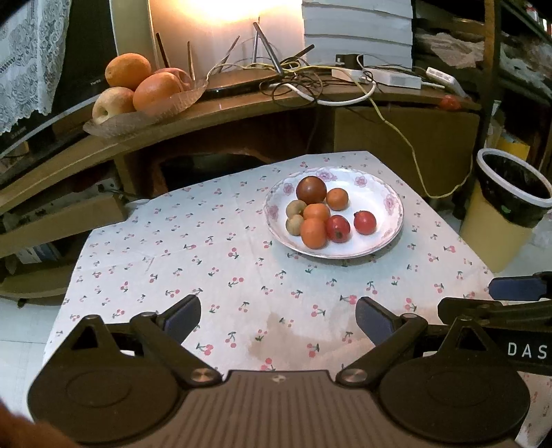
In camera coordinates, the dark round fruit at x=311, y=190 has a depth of 33.0 cm.
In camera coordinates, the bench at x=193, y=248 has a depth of 33.1 cm.
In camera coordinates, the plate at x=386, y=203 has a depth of 32.2 cm.
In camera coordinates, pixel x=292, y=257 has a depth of 30.4 cm.
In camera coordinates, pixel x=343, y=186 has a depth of 37.2 cm.
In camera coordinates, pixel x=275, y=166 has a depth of 45.1 cm.
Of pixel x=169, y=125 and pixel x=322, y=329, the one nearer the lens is pixel x=322, y=329.
